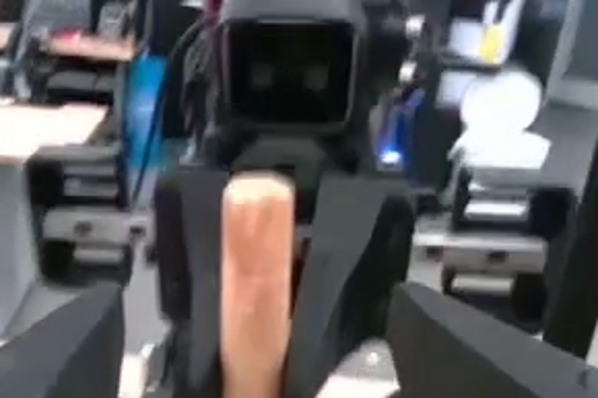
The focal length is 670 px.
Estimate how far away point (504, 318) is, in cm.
23.4
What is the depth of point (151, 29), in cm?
480.4
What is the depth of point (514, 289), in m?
0.23
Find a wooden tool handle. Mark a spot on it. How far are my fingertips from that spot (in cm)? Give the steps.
Where the fingertips would meet: at (263, 319), depth ≈ 11.0 cm
Wooden tool handle: at (258, 194), depth ≈ 14.9 cm
Ahead = object depth - fingertip depth = 14.9 - 11.0 = 3.9 cm
Right of the fingertips ≈ 0.3 cm
Down from the fingertips ≈ -2.1 cm
Distance = √(ahead² + right² + down²) = √(3.9² + 0.3² + (-2.1)²) = 4.4 cm
